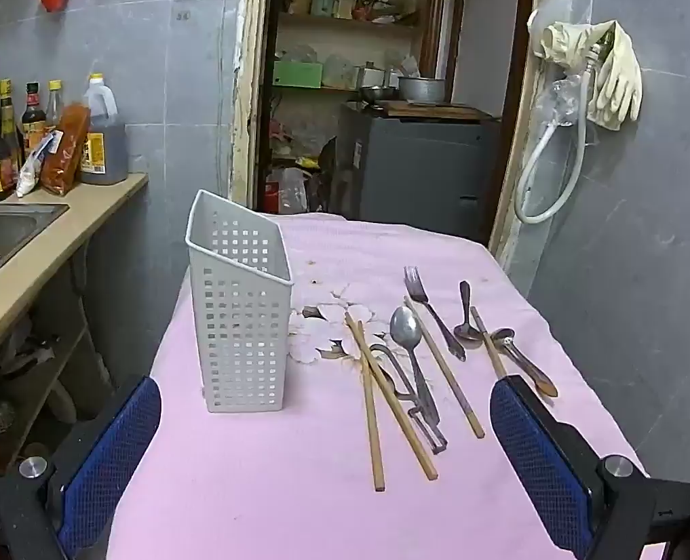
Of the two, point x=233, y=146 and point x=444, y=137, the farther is point x=444, y=137.
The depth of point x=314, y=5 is 178.1 cm.
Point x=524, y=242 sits 108.5 cm from the camera.
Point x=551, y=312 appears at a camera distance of 103.7 cm.
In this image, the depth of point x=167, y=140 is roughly 86.2 cm.
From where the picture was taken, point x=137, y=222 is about 94.4 cm away.
